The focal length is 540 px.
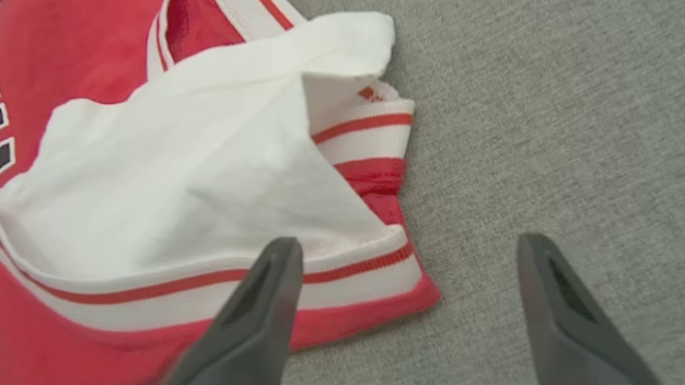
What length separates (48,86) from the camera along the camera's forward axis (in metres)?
0.23

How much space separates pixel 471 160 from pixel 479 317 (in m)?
0.04

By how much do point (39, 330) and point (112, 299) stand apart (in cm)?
3.6

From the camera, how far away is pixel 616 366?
7.1 cm

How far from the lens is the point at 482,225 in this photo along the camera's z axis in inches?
5.67

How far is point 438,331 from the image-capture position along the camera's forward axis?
0.14m

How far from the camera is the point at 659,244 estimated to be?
0.406 feet

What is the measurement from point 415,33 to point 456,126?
4.1 cm

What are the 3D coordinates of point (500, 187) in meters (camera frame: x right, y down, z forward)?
(0.044, -0.001, 0.146)

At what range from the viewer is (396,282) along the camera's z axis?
137 mm

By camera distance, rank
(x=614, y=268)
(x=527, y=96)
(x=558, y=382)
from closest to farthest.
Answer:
(x=558, y=382), (x=614, y=268), (x=527, y=96)

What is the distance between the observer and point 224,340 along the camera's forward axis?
3.18 inches

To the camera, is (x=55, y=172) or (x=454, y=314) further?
(x=55, y=172)

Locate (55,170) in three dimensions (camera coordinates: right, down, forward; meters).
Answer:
(-0.098, -0.007, 0.192)

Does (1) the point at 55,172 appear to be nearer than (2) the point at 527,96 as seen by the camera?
No

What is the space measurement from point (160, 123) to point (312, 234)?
0.08m

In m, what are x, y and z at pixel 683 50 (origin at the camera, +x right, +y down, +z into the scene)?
(0.092, -0.038, 0.138)

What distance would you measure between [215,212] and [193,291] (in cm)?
2.3

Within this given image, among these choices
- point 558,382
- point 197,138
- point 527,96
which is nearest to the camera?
point 558,382

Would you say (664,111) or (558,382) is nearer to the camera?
(558,382)

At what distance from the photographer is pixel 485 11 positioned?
172mm

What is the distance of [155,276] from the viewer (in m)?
0.15
